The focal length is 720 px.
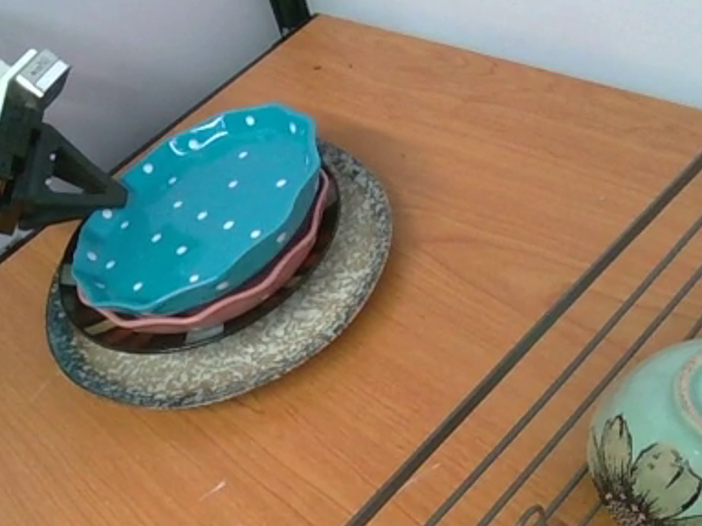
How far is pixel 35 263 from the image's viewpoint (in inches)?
24.18

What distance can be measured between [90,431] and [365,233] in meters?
0.24

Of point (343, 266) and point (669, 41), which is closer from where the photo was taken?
point (343, 266)

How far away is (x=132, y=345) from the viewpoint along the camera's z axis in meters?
0.47

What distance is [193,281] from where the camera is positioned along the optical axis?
1.477 ft

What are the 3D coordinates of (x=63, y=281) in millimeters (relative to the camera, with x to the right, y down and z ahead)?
(-218, 14, 527)

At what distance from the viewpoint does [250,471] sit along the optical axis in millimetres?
423

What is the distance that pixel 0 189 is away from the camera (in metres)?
0.48

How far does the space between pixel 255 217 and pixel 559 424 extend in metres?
0.23

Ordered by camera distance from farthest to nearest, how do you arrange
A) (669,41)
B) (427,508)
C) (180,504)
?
1. (669,41)
2. (180,504)
3. (427,508)

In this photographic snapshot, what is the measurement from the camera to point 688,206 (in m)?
0.49

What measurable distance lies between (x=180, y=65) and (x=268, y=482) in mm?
520

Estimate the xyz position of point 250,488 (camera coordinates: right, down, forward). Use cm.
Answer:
(-6.0, 13.4, 41.5)

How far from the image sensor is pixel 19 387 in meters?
0.52

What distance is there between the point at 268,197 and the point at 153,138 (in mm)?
321

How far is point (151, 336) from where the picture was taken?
469mm

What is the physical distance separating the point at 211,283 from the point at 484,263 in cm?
18.5

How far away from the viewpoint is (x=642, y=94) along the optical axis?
57.7 centimetres

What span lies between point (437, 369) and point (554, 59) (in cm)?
31.7

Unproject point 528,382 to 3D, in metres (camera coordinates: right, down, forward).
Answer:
(0.103, 0.070, 0.424)

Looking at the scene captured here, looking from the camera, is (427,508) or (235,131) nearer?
(427,508)

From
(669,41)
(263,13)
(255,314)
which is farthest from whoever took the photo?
(263,13)

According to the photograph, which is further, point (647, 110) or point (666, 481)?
point (647, 110)
